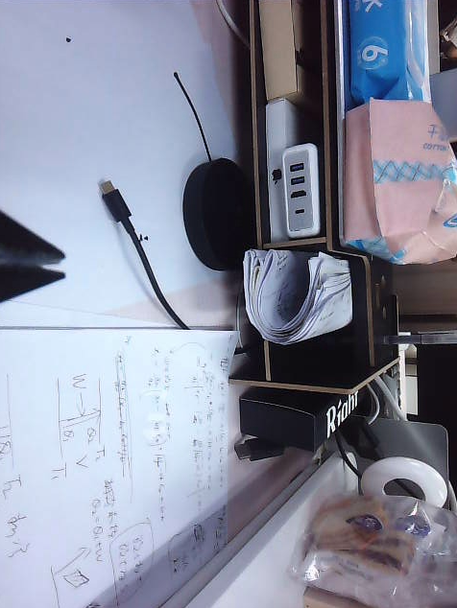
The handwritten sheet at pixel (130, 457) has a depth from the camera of 30.7 centimetres.
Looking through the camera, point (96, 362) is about 28.4 centimetres away.
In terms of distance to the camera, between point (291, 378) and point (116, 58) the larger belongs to point (291, 378).
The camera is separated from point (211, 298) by 40.0 centimetres.
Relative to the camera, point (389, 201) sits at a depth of 33.6 centimetres.
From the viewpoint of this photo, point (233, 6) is 44.2 centimetres away.
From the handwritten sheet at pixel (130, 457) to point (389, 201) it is 26.9 centimetres.
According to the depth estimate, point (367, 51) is 35.1 centimetres from the camera.
